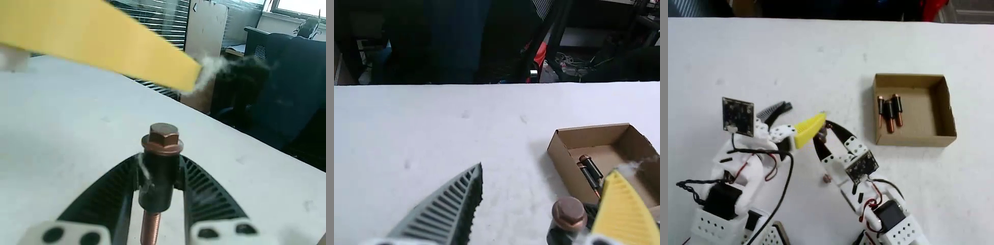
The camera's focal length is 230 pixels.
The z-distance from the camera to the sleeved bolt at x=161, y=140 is 0.125 m.
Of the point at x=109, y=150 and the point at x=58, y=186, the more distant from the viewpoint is the point at x=109, y=150.
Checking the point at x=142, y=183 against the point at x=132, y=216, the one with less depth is the point at x=142, y=183.
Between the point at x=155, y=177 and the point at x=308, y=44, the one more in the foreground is the point at x=155, y=177.
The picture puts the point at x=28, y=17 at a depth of 0.073 m.
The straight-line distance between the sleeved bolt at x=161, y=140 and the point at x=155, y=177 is 0.021 m.
